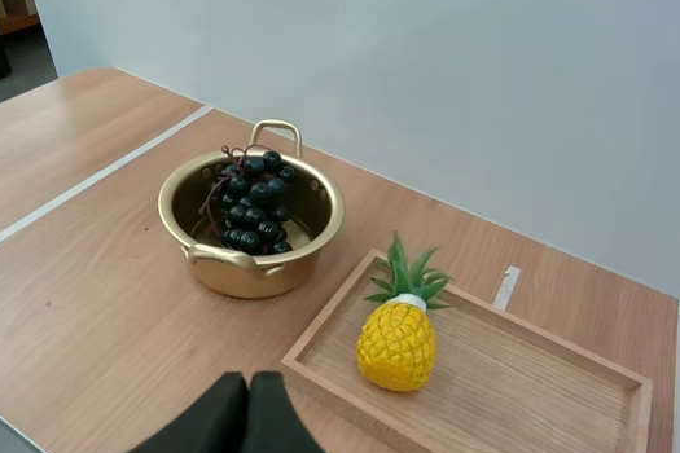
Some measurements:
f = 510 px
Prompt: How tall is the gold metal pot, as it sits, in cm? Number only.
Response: 8.5

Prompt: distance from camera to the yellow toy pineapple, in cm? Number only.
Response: 36.3

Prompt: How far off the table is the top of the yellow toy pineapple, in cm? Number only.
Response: 6.6

